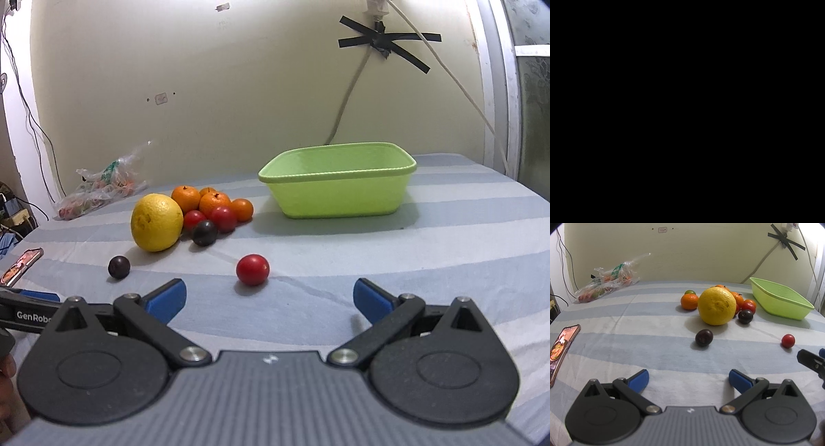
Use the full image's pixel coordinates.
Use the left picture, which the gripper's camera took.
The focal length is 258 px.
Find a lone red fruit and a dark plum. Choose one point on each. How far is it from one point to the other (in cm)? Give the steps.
Lone red fruit: pixel (252, 269), depth ≈ 18.7 cm
Dark plum: pixel (205, 232), depth ≈ 25.6 cm
Offset in the image plane ≈ 5.8 cm
Depth offset = 25.6 - 18.7 = 6.9 cm
Distance = √(offset in the image plane² + depth offset²) = √(5.8² + 6.9²) = 9.0 cm
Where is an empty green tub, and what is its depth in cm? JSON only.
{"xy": [338, 180], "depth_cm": 23.6}
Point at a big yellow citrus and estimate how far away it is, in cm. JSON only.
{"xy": [156, 223], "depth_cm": 24.6}
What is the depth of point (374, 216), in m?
0.253
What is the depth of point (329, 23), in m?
0.383
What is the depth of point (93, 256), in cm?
29.4
